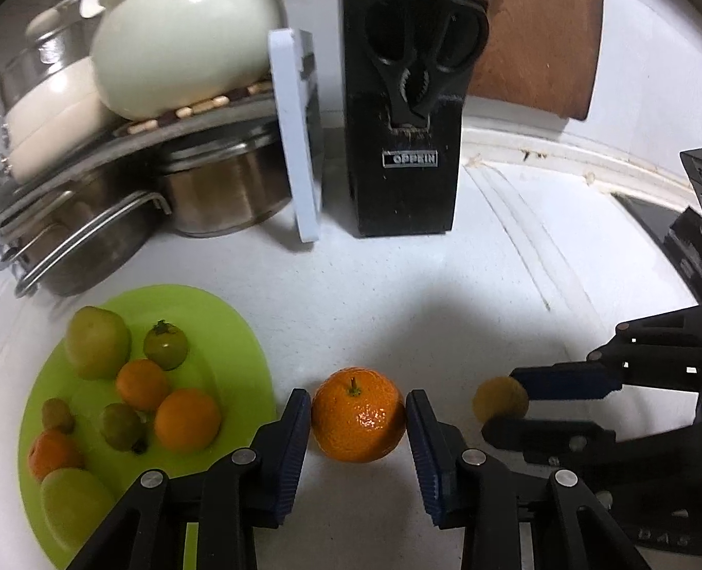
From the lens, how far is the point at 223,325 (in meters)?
0.18

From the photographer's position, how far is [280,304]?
0.22 metres

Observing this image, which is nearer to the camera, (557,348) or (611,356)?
(611,356)

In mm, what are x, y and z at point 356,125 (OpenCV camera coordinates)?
(3, -114, 205)

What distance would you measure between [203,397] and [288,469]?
0.269 feet

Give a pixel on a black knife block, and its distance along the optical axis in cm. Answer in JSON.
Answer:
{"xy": [403, 139], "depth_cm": 21.1}

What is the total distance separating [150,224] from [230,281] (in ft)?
0.50

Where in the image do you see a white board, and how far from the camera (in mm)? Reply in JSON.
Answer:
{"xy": [300, 139], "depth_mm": 177}

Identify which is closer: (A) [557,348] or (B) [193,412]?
(B) [193,412]

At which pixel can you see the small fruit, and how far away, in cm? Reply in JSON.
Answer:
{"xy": [498, 403], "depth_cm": 12.3}

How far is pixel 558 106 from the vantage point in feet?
0.98

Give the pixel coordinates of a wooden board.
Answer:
(532, 36)

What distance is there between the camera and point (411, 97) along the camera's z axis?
0.19 m

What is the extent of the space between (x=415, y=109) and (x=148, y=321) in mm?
240

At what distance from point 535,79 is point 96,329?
495mm

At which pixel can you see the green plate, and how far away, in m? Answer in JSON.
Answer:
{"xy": [238, 339], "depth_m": 0.173}

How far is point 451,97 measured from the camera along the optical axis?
0.613 feet

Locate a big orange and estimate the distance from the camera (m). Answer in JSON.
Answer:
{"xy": [359, 415], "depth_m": 0.107}

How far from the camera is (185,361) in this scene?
17.7 cm

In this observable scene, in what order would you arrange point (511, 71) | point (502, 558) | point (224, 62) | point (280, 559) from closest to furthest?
point (502, 558) < point (280, 559) < point (224, 62) < point (511, 71)

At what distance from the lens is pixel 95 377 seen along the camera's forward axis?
0.505 ft

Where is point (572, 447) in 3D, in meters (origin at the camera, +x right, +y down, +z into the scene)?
(0.081, 0.057, 0.082)

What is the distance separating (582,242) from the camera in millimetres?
260
